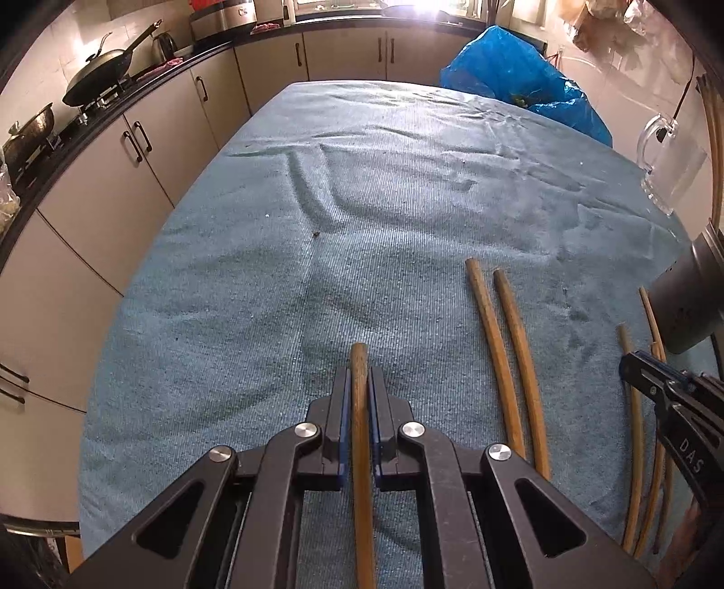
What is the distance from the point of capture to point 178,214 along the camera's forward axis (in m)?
0.188

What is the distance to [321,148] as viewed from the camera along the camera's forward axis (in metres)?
0.222

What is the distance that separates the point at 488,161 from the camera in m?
0.215

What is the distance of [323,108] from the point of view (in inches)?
10.65

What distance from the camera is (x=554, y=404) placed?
11.8 centimetres

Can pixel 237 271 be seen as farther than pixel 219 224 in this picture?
No

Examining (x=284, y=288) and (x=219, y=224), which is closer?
(x=284, y=288)

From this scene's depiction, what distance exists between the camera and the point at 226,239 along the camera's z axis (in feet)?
0.564

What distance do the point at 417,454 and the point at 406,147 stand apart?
24.0 centimetres

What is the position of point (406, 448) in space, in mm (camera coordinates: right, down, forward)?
(14, 42, 73)

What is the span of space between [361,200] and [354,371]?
0.390 feet

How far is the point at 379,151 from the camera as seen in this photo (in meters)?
0.217

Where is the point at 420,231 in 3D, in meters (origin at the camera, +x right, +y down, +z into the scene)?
(0.039, -0.046, 0.172)

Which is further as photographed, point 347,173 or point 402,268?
point 347,173

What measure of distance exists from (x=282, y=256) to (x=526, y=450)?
17.6 centimetres

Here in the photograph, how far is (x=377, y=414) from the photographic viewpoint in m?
0.087

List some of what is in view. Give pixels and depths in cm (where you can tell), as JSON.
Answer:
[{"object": "glass jug", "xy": [670, 168]}, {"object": "blue plastic bag", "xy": [521, 82]}, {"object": "blue cloth", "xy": [362, 204], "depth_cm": 18.4}]
